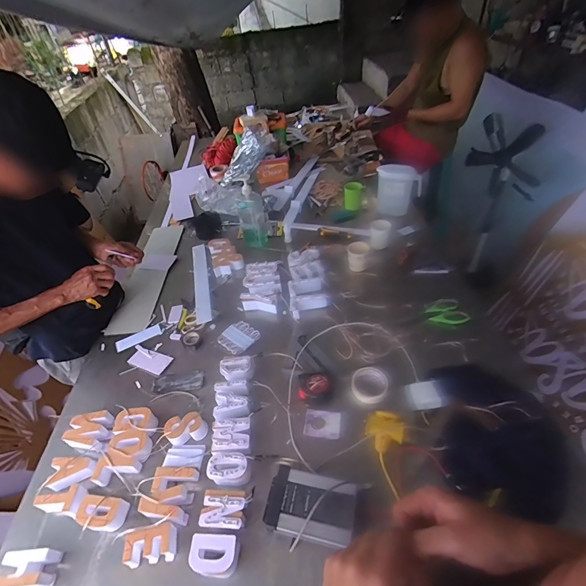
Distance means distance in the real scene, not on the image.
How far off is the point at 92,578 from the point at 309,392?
1.798ft

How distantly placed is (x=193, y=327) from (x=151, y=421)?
0.311 meters

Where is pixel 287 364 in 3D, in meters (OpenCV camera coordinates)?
(-0.015, 0.197, 0.922)

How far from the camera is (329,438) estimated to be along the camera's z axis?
774 mm

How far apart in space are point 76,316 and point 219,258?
1.645 feet

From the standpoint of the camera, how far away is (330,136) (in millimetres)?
2038

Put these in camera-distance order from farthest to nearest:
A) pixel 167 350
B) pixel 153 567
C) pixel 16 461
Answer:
pixel 16 461
pixel 167 350
pixel 153 567

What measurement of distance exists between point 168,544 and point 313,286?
29.28 inches

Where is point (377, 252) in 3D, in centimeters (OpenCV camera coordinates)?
(31.4, -15.1, 124.5)

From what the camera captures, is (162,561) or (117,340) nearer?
(162,561)

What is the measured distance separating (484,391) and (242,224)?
38.34 inches

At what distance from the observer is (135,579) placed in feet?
2.051

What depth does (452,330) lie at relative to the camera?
3.201ft

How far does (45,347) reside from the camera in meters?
0.965

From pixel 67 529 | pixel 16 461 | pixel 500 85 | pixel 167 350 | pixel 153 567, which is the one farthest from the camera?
pixel 500 85

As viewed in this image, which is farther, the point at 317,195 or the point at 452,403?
the point at 317,195

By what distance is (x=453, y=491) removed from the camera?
68.0 cm

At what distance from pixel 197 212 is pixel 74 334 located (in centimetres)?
78.5

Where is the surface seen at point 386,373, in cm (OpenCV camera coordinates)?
(24.5, 21.0, 87.8)

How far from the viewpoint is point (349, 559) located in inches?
12.05

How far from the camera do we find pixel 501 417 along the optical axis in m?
0.731

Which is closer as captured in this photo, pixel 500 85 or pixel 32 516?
pixel 32 516

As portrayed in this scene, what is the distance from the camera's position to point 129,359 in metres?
0.992
